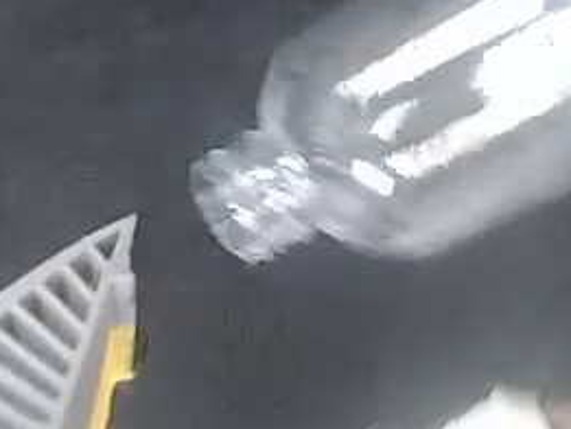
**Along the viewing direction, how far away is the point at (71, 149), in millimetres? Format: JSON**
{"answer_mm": 184}

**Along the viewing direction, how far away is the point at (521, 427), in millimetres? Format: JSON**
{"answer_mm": 251}

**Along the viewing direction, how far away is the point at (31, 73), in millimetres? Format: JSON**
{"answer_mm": 173}

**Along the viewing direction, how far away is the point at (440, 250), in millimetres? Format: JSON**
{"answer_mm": 212}

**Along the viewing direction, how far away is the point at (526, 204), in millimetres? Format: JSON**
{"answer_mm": 208}

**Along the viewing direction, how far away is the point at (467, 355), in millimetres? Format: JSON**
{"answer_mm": 233}

